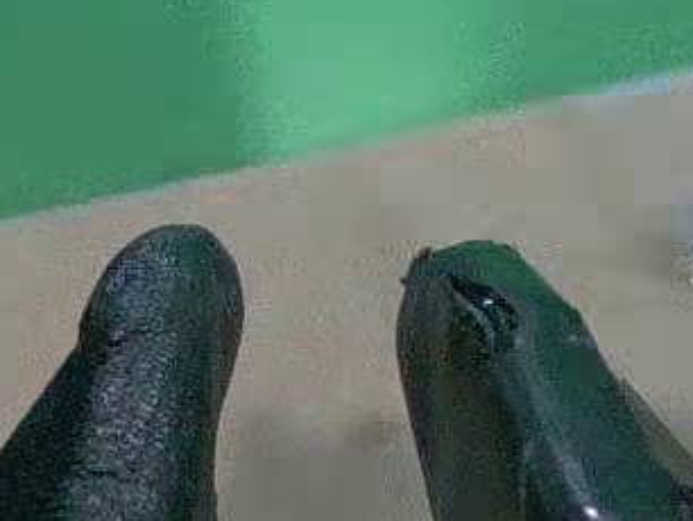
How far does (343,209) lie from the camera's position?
39.1 cm

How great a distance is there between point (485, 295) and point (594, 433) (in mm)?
19

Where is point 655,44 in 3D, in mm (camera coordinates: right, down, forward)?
(145, -103, 449)

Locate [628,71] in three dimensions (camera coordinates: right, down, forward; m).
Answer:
(0.134, -0.091, 0.455)

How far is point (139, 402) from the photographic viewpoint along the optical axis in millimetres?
67

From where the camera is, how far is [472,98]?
0.443 metres

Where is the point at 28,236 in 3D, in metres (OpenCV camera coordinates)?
(-0.143, -0.010, 0.401)

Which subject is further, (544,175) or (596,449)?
(544,175)

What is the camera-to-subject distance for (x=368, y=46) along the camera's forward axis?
0.417 metres

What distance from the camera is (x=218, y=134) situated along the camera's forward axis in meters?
0.427

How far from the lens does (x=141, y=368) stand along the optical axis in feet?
0.232

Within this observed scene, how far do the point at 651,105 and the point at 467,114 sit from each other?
0.268 feet

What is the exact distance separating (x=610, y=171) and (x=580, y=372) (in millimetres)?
336

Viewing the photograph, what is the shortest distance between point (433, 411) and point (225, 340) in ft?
0.070

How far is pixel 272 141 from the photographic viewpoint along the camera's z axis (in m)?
0.435

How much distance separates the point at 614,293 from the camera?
0.328 meters

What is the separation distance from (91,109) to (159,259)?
343mm

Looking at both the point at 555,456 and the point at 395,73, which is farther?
the point at 395,73

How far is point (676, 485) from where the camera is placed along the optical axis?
0.066m

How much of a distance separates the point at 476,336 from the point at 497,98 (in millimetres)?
381
